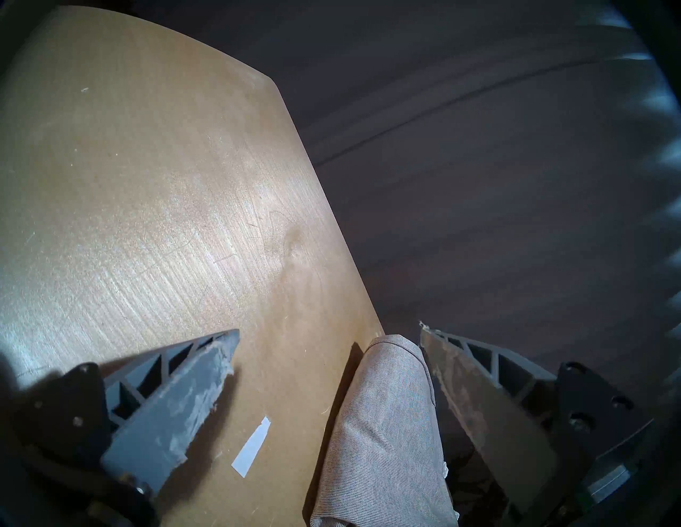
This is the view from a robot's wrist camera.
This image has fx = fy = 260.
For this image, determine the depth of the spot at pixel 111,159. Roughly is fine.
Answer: 134 millimetres
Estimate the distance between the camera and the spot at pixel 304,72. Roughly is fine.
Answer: 867 millimetres
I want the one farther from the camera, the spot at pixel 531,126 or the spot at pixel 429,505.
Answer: the spot at pixel 531,126
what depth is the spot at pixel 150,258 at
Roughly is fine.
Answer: 144 millimetres
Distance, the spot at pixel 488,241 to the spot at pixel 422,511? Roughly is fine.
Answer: 881 millimetres
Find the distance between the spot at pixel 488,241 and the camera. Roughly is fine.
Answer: 891 millimetres
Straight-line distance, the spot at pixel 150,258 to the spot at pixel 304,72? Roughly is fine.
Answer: 996 millimetres
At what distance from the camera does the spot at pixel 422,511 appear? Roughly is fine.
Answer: 216 millimetres
